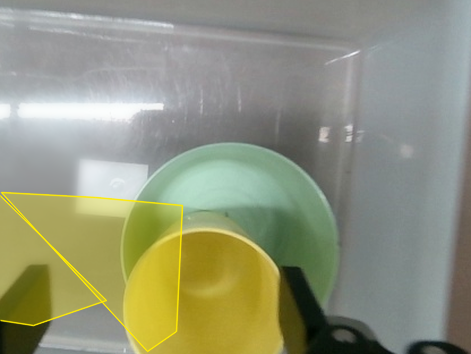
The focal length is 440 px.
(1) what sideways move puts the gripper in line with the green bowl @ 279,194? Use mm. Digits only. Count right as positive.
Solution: 67
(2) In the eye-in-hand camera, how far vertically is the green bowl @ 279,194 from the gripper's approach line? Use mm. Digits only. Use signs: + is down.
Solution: -11
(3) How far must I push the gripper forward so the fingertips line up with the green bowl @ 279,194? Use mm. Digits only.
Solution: 121
